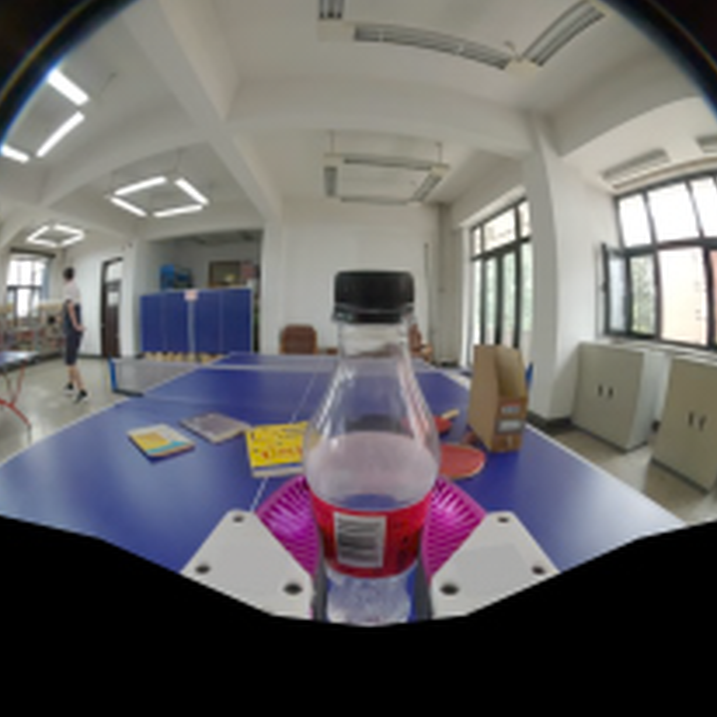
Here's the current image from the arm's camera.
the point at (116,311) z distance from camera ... 237.4 inches.
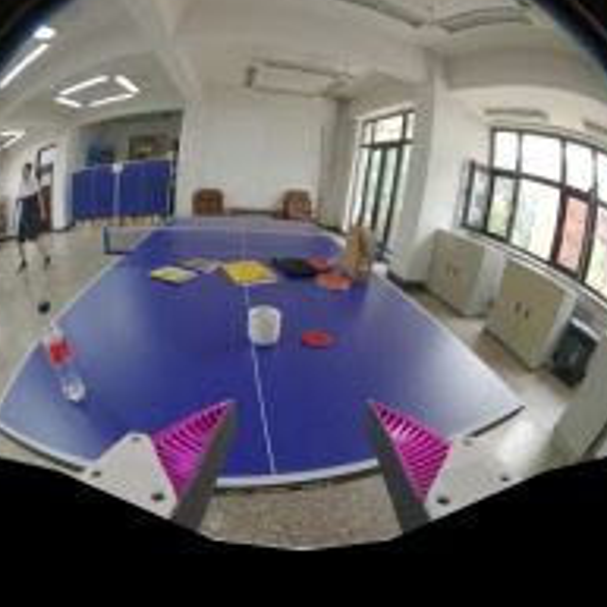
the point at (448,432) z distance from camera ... 20.5 inches.
